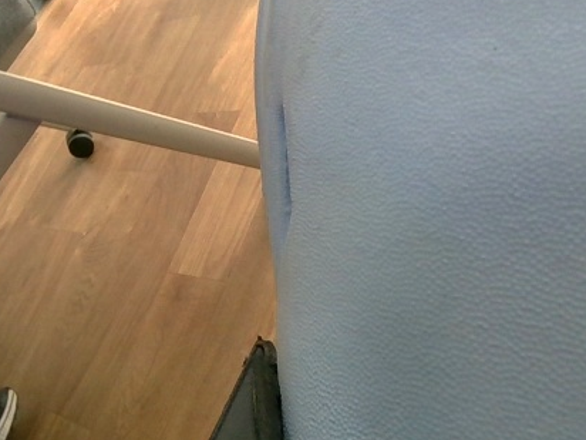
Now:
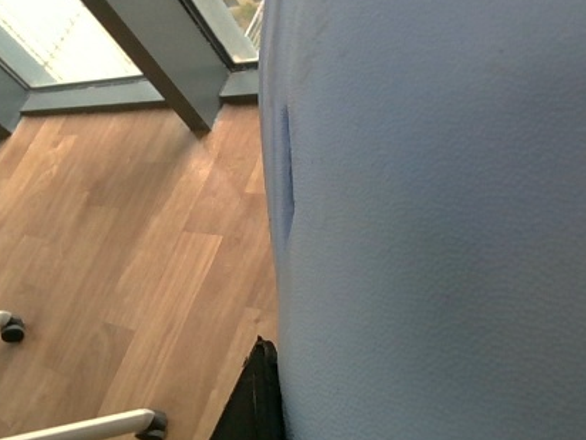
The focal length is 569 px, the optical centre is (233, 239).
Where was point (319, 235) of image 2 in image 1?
moved
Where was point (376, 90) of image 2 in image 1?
moved
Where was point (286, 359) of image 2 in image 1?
on the gripper
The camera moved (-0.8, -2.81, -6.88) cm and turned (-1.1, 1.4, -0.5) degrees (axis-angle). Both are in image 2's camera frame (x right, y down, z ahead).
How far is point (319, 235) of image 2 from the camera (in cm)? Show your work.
Match in image 1: it moved, so can't triangulate
Depth ≈ 7.5 cm
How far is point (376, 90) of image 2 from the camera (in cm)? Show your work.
Match in image 1: it moved, so can't triangulate
Depth ≈ 7.0 cm
